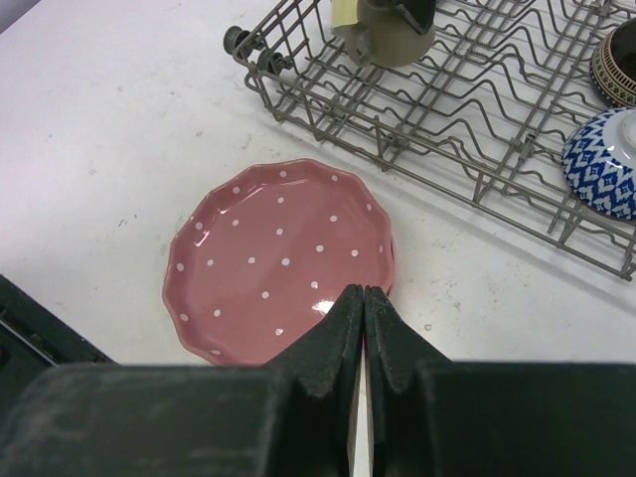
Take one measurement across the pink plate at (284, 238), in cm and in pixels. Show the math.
True size: about 19.2 cm
Edges: (171, 315), (371, 197)
Apparent size = sqrt((371 - 171)^2 + (315 - 197)^2) = 232 px
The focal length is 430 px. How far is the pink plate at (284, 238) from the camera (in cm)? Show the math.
Depth = focal length * true size / apparent size = 430 * 19.2 / 232 = 35.6 cm
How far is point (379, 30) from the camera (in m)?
0.36
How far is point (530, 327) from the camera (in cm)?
38.3
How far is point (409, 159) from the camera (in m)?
0.46
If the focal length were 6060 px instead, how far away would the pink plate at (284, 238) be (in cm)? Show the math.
Depth = focal length * true size / apparent size = 6060 * 19.2 / 232 = 501.5 cm
